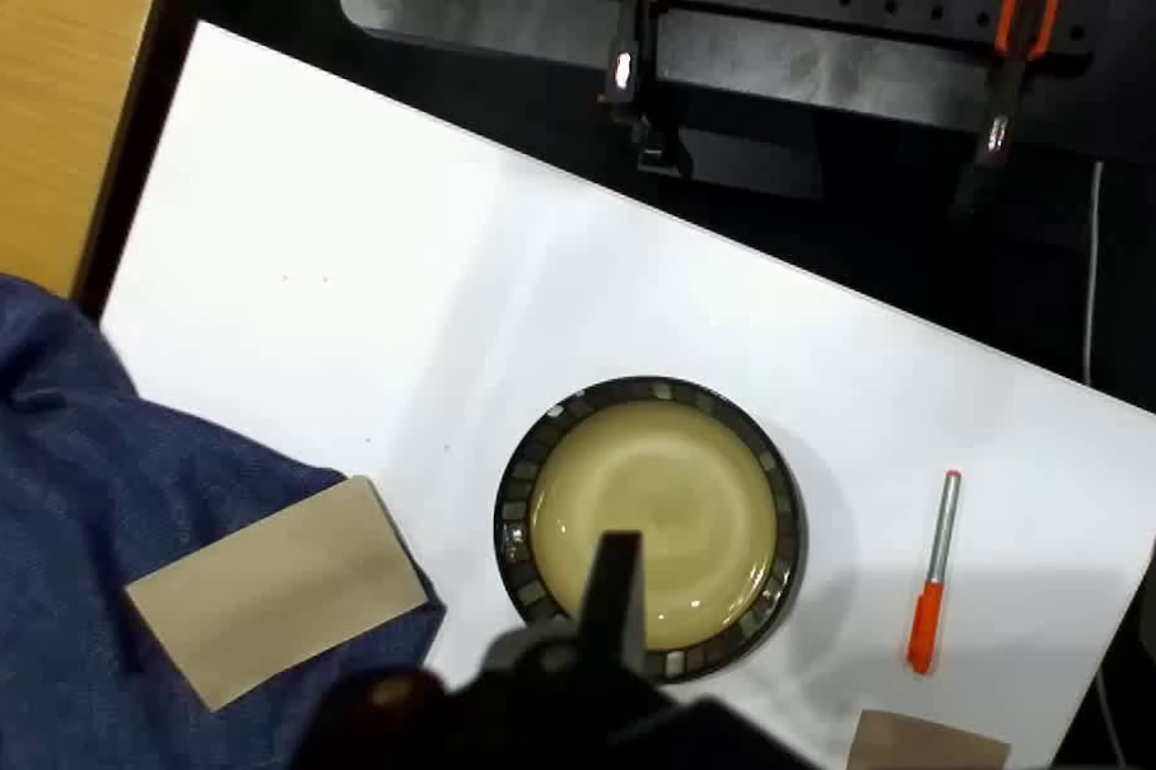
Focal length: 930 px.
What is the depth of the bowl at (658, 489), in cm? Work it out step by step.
True span ~ 19.8 cm
Edges: (512, 459), (796, 586)
Span in the image = sqrt((796 - 512)**2 + (586 - 459)**2) = 311 px
Distance = focal length * true span / span in the image = 930 * 19.8 / 311 = 59.2 cm
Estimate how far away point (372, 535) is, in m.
0.644
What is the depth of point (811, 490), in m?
0.642
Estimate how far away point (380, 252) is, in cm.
65.4
